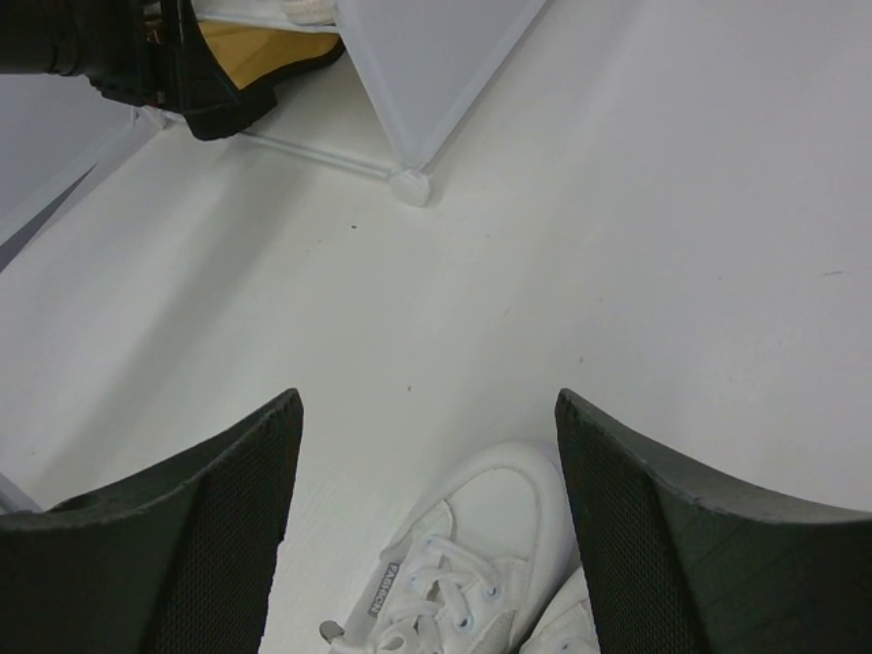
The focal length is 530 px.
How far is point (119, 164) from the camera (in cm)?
63.7
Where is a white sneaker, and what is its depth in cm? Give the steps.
Position in the image: (465, 579)
Edge pixels: (404, 525), (530, 625)
Span in pixels = sqrt((530 - 404)^2 + (625 - 525)^2) = 161 px
Real span: about 8.1 cm
Distance = focal length * real span / span in pixels = 530 * 8.1 / 161 = 26.7 cm
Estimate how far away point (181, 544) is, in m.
0.08
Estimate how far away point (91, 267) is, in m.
0.56
